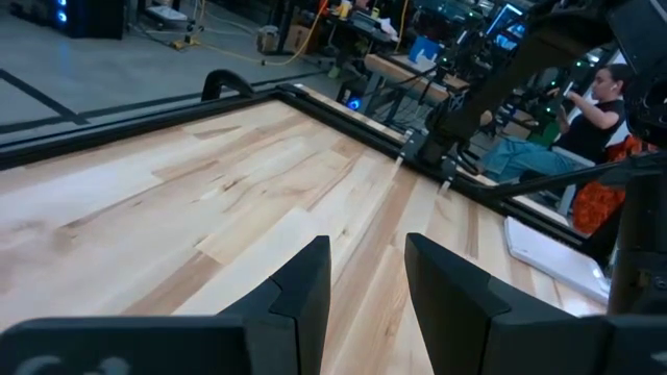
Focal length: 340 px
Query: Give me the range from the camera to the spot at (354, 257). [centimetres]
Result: 40.8 cm.
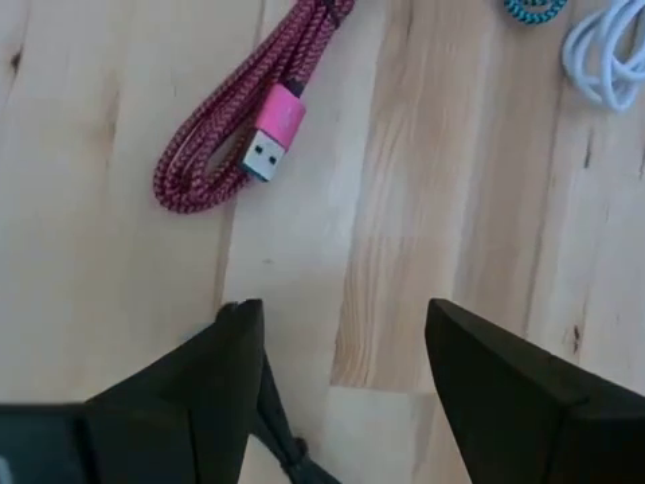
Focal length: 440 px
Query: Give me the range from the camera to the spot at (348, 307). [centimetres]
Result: 15.9 cm.
